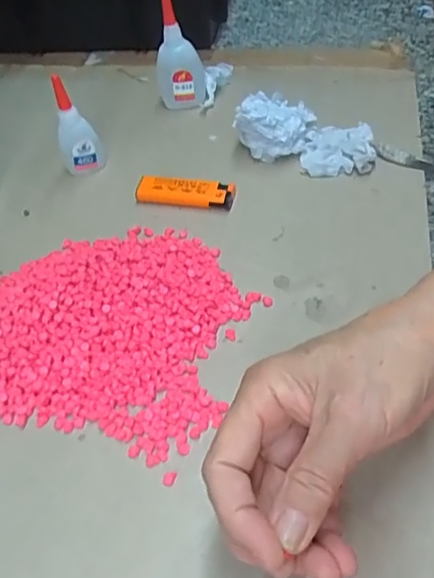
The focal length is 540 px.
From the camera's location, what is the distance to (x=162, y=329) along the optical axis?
0.36 metres

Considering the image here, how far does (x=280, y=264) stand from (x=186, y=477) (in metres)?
0.17

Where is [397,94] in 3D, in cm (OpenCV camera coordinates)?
(18.7, -20.3, 54.7)

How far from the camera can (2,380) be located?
35.1 centimetres

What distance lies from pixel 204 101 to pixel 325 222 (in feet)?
0.68

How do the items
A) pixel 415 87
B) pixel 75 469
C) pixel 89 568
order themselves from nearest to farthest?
pixel 89 568, pixel 75 469, pixel 415 87

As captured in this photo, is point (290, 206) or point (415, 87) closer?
point (290, 206)

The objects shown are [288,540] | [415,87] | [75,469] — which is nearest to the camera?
[288,540]

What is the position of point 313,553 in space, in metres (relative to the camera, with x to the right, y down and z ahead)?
(0.039, 0.107, 0.223)

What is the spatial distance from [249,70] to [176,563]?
488 millimetres

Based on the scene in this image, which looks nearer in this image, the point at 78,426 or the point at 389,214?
the point at 78,426

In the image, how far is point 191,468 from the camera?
309 mm

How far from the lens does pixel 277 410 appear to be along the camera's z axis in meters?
0.23

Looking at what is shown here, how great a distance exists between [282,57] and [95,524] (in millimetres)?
500

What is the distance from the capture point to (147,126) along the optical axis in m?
0.54

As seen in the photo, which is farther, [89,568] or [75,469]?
[75,469]

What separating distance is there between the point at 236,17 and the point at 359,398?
0.62m

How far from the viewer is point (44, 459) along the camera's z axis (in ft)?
1.07

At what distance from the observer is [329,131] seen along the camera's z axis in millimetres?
473

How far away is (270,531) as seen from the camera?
8.44 inches

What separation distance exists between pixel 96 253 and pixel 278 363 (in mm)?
206

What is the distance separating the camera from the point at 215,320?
14.42 inches

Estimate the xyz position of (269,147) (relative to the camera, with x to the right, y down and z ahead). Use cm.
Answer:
(4.5, -12.0, 45.6)
